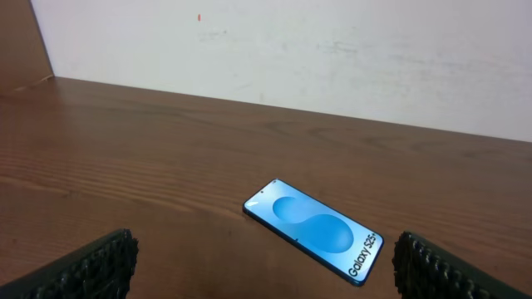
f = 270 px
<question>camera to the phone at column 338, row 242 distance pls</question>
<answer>29.6 cm.</answer>
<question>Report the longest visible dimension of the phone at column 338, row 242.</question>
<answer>15.6 cm.</answer>
